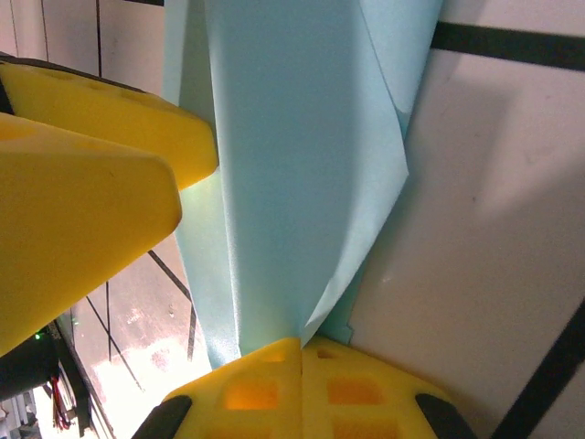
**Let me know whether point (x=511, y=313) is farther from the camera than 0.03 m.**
Yes

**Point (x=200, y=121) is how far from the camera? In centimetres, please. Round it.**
Its depth is about 11 cm.

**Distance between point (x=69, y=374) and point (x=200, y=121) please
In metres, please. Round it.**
Around 0.35 m, point to point.

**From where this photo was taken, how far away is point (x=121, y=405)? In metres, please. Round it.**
0.25 m.

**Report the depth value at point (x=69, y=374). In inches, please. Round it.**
14 in, roughly.

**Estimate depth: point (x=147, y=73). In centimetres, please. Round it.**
Approximately 14 cm.

